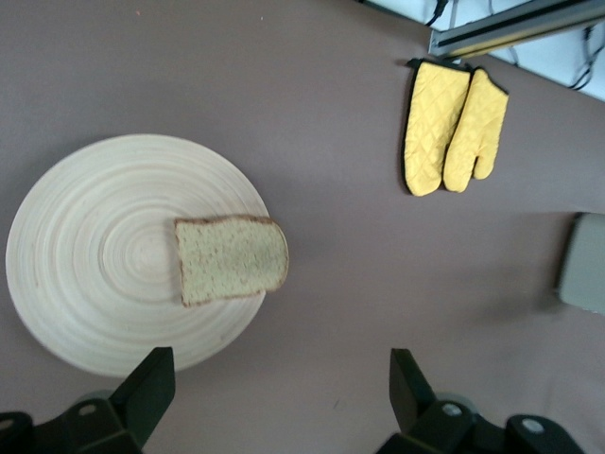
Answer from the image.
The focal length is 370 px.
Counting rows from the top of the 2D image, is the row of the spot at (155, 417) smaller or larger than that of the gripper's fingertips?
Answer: The row number is larger for the spot at (155, 417).
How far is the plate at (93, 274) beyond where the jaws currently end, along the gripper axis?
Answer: 275 mm ahead.
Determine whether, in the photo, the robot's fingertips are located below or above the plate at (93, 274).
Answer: The robot's fingertips appear below the plate at (93, 274) in the photo.
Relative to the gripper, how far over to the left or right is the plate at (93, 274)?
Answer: 247 mm left.
